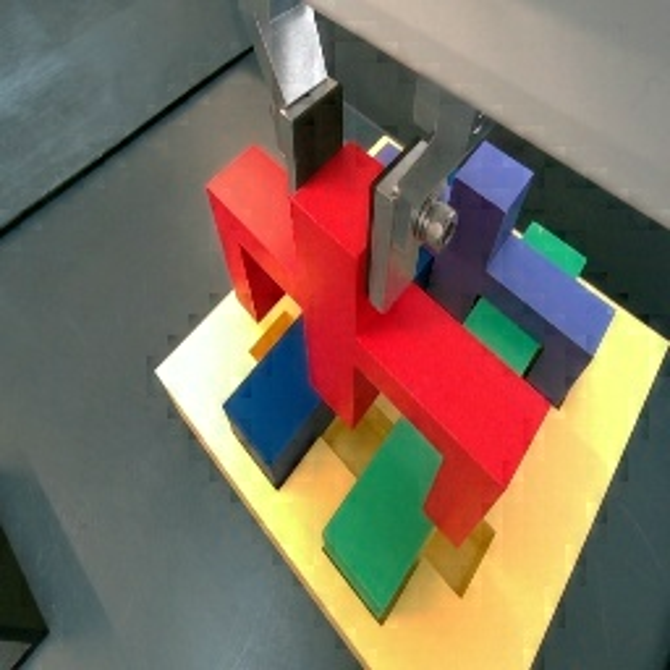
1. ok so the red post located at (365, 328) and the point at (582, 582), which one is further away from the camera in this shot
the point at (582, 582)
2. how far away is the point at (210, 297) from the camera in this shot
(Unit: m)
approx. 0.343 m
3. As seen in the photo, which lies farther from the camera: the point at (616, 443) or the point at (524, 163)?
the point at (524, 163)
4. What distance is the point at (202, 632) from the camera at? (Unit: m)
approx. 0.244 m
